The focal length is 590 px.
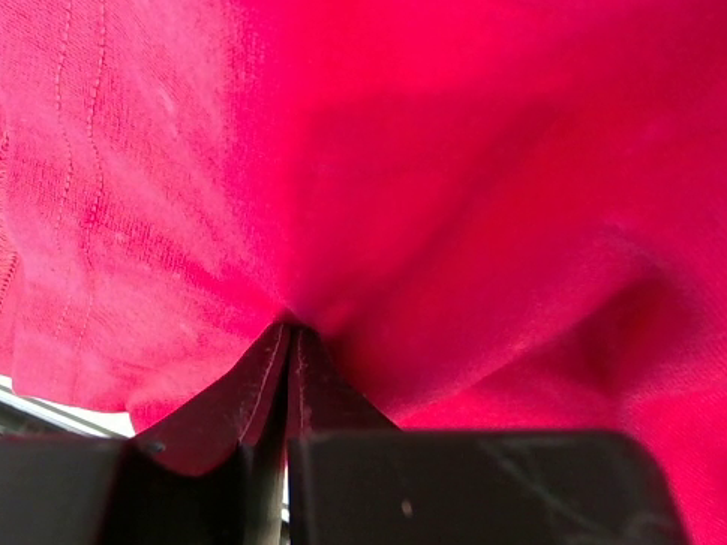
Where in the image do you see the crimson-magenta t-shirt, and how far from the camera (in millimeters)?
[441,126], 96 millimeters

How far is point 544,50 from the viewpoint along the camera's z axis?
85 millimetres

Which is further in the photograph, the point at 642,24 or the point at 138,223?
the point at 138,223

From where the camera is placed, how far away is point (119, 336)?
165 mm

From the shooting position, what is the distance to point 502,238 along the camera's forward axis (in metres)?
0.10

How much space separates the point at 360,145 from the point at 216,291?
58mm

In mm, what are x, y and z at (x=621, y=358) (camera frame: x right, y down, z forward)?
(48, 16, 113)

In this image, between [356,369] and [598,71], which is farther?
[356,369]

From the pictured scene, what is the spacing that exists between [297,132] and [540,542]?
8.1cm

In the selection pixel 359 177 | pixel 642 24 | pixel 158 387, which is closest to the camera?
pixel 642 24

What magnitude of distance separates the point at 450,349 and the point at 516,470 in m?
0.09

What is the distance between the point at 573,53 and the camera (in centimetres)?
8.5

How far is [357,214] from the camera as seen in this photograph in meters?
0.11

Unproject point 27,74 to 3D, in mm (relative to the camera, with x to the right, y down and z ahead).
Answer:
(-68, -40, 112)

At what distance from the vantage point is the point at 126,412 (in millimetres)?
202

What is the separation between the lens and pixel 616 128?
89mm

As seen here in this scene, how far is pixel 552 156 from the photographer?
95 millimetres

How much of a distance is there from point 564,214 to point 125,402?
160mm
